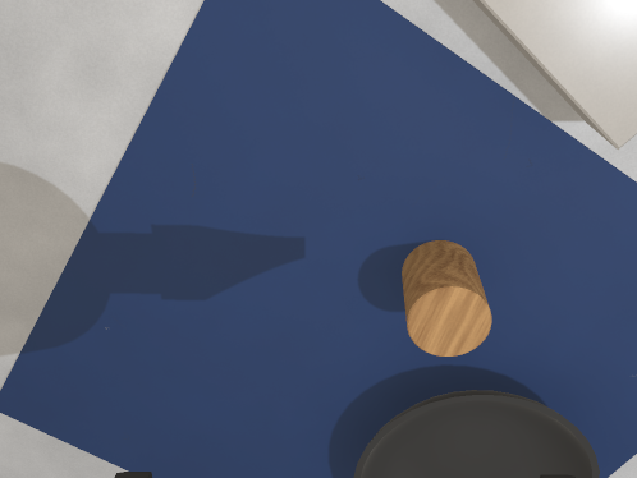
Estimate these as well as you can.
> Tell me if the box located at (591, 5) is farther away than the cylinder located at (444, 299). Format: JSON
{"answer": false}
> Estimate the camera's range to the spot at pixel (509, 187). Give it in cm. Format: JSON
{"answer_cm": 22.6}
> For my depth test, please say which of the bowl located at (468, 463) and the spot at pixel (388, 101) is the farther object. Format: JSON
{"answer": "bowl located at (468, 463)"}
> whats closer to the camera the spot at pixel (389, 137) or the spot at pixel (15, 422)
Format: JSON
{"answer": "spot at pixel (389, 137)"}
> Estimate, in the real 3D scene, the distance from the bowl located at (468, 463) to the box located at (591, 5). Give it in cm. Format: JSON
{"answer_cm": 21.1}
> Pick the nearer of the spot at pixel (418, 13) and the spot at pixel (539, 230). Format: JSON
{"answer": "spot at pixel (418, 13)"}
